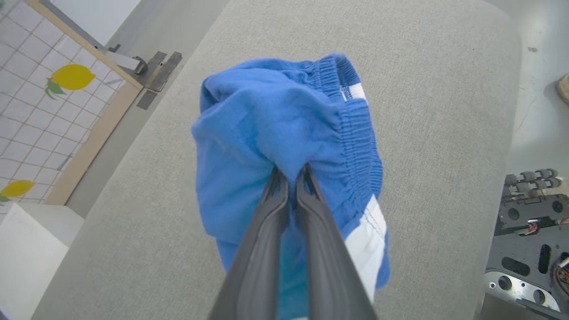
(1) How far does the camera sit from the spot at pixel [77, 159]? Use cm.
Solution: about 67.4 cm
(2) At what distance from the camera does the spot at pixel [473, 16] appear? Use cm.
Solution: about 33.4 cm
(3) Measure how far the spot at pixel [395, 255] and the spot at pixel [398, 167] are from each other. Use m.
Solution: about 0.102 m
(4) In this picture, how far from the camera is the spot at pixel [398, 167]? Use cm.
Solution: about 26.5 cm
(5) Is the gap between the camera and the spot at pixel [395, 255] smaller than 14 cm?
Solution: no
